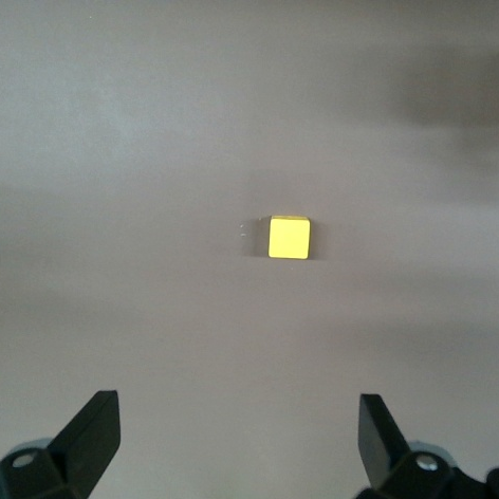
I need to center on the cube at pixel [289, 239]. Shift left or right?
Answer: right
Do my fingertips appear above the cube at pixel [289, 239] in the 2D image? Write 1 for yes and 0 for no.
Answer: 0
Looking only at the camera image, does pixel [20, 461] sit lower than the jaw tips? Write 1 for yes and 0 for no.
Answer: 1
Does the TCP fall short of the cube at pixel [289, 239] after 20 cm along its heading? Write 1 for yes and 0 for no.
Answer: 1
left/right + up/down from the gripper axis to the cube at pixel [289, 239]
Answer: right: 3.8 cm; up: 3.9 cm
